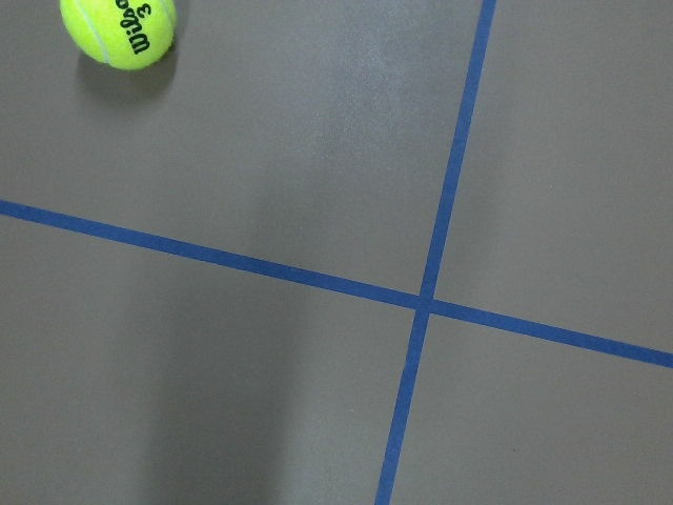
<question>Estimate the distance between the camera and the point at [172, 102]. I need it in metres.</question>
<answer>Roughly 0.349 m.</answer>
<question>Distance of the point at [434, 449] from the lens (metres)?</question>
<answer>Depth: 0.336 m.</answer>
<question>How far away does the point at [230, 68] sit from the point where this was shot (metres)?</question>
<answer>The depth is 0.352 m.</answer>
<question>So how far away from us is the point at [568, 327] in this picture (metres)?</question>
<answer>That's 0.347 m.</answer>
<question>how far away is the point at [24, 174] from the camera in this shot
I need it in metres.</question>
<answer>Somewhere near 0.341 m.</answer>
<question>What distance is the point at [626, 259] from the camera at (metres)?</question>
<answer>Depth: 0.352 m.</answer>
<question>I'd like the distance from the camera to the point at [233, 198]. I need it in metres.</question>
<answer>It's roughly 0.345 m from the lens.</answer>
